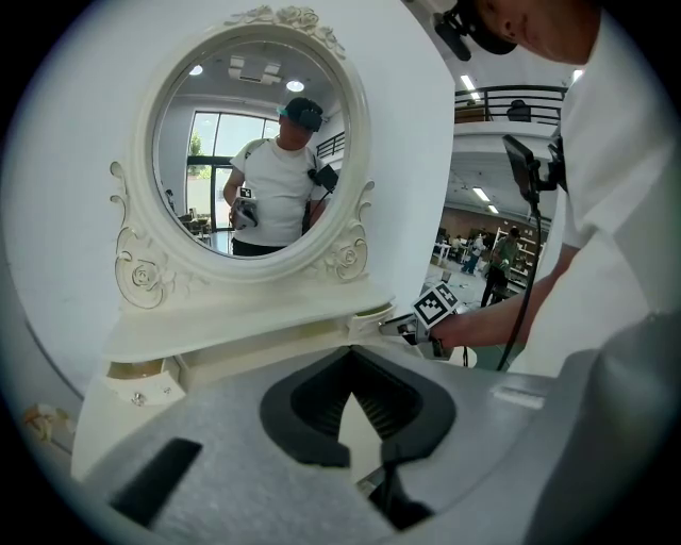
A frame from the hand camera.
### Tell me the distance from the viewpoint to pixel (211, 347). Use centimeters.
It's about 29.8 cm away.

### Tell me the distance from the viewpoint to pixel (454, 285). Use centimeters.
It's about 343.9 cm away.

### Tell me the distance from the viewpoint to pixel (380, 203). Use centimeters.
It's about 50.5 cm away.

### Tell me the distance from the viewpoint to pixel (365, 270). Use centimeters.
It's about 55.7 cm away.

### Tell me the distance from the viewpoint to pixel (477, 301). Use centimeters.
It's about 282.5 cm away.

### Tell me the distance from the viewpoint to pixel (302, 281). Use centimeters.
It's about 43.3 cm away.

